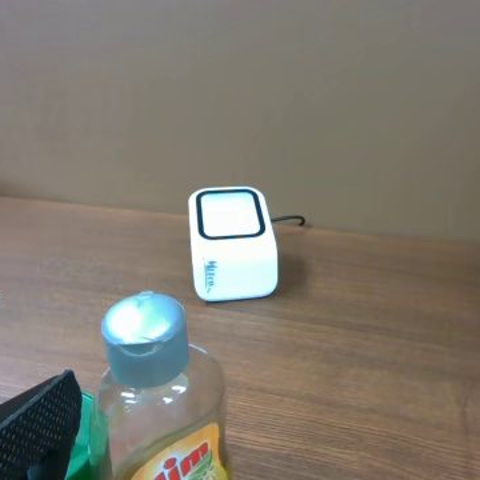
### With x increasing rightward, is the step dx from the image centre to the bottle seen at <162, 392> positive?
A: no
B: yes
A

### After rotating the image 180 degrees, would the bottle seen at <162, 392> be shown higher than the white barcode scanner?
A: no
B: yes
B

### Which wording, farther from or closer to, turns 'the bottle seen at <162, 392> is ___ the lens than the white barcode scanner' into an incorrect statement?
A: closer to
B: farther from
B

### If I add a logo on one half, which half makes it overlap the bottle seen at <162, 392>, right or left?
A: left
B: right
A

